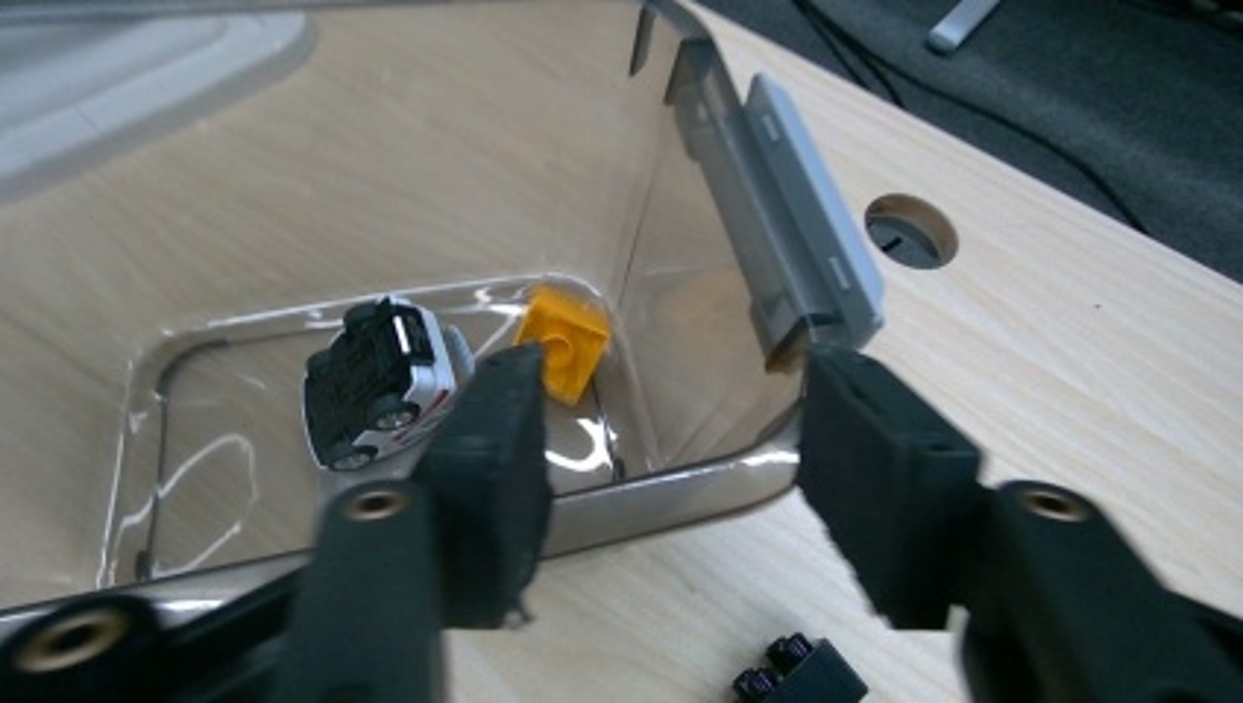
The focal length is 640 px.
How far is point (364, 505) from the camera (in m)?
0.067
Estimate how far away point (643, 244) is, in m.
0.235
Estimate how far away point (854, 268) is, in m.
0.159
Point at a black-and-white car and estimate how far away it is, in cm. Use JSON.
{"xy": [373, 382], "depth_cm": 20.7}
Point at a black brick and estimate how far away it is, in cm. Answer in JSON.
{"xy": [798, 675], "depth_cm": 19.3}
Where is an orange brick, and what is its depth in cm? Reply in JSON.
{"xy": [567, 341], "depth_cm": 24.0}
